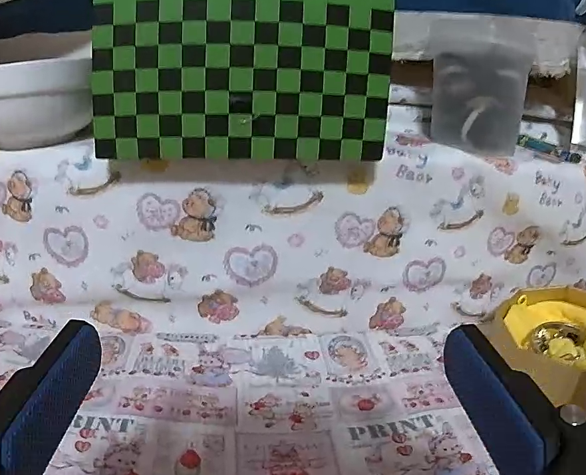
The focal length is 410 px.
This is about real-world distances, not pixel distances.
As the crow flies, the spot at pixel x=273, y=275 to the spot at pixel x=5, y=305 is 22 centimeters.
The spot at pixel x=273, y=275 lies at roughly 28 centimeters from the camera.
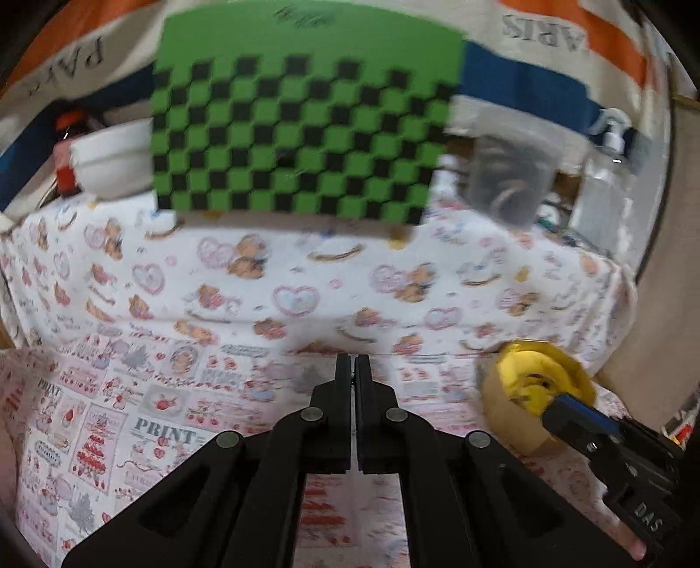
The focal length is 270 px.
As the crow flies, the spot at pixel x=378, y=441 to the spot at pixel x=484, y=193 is 23 centimeters.
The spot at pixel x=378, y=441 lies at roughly 7 centimeters from the camera.
